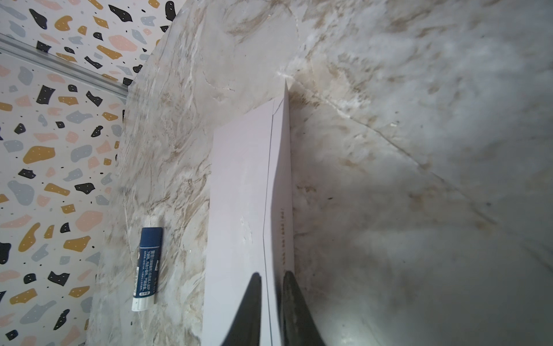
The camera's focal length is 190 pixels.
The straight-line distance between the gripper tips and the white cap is 25.4 cm.
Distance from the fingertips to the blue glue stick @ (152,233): 24.5 cm.
